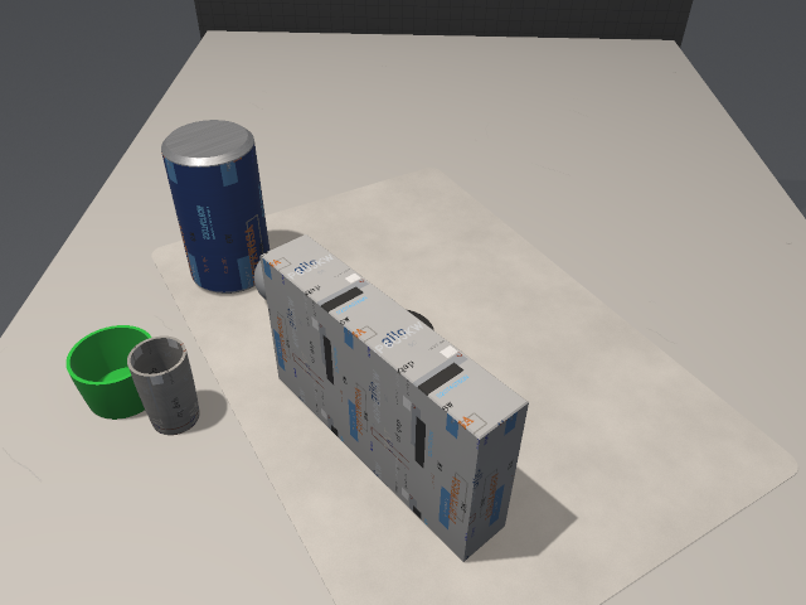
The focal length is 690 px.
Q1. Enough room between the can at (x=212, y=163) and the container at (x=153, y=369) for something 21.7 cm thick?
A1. no

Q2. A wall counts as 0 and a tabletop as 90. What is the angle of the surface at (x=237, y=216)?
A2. 0 degrees

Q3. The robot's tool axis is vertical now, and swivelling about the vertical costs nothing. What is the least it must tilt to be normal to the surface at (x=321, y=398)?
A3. 90 degrees

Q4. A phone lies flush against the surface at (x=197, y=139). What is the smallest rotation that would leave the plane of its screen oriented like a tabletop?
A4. 0 degrees

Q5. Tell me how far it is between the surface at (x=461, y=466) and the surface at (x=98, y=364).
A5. 28.0 cm

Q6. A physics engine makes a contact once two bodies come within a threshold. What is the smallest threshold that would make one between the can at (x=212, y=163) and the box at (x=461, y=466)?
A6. 9.5 cm

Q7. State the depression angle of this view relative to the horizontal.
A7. 41 degrees

